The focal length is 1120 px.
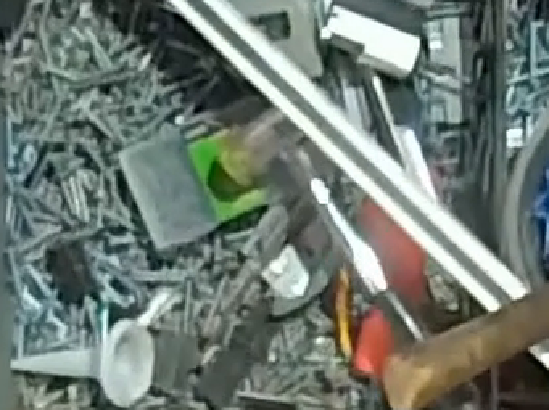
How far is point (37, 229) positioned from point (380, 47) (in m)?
0.271

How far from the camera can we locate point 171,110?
2.492ft

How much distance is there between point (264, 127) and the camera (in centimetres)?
69.9

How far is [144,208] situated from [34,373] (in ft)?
0.445

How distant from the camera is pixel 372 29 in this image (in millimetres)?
697

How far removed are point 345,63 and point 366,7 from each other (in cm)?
3.9

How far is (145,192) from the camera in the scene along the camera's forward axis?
765 millimetres

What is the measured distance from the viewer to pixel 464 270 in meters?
0.654

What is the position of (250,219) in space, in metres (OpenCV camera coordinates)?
(-0.016, 0.009, 0.763)

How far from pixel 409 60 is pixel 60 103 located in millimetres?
247

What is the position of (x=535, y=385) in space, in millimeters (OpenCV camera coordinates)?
(173, 120, 737)

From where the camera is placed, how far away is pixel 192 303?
0.770 meters

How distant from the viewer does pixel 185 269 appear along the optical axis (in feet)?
2.547

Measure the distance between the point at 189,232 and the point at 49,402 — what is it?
0.522ft

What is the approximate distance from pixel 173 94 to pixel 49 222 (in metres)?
0.125

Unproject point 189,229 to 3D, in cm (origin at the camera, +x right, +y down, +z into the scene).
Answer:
(-5.6, 1.6, 76.4)

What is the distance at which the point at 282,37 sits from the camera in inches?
27.83

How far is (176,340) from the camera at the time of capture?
76.9cm
